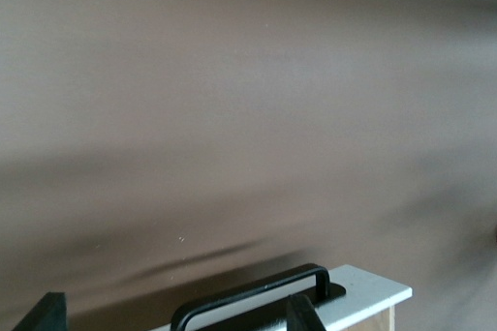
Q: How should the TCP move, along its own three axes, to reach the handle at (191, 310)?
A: Right by 2 mm, down by 70 mm, forward by 130 mm
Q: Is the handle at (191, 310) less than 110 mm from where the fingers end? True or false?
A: False
